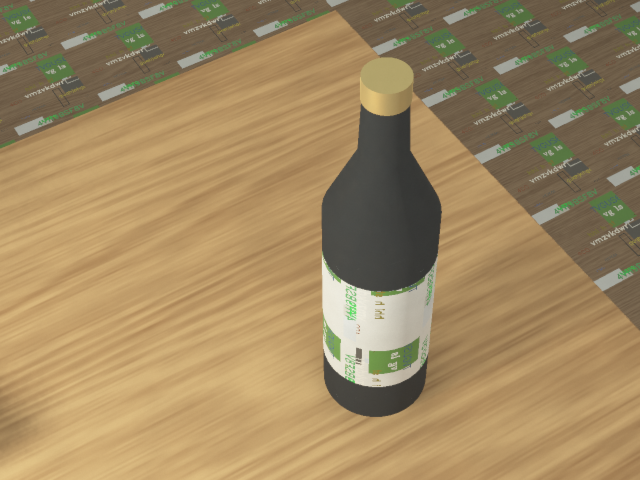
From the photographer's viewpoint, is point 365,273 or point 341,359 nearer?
point 365,273

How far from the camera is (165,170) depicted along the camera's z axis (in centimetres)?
109.0

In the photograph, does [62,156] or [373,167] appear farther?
[62,156]

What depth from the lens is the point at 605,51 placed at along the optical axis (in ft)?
8.058

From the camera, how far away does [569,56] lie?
2448mm

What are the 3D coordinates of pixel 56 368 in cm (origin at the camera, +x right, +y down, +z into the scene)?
(-19.7, 9.6, 96.3)

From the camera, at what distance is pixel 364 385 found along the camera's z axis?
0.903 metres

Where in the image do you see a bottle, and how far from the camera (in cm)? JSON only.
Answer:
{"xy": [379, 255], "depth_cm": 79.0}

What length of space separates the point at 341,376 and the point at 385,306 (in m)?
0.100

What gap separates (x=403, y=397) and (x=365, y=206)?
0.656 ft

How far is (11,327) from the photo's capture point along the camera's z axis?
98.7 centimetres

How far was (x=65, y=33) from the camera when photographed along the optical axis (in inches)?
98.59

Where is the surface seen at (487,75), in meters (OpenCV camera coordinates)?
(0.314, -0.308, 2.417)

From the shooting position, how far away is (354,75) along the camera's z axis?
3.809ft

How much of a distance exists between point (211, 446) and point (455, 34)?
5.570 feet

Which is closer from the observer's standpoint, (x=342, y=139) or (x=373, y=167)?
(x=373, y=167)

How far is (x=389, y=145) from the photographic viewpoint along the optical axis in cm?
74.7

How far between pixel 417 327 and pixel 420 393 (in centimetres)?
9.7
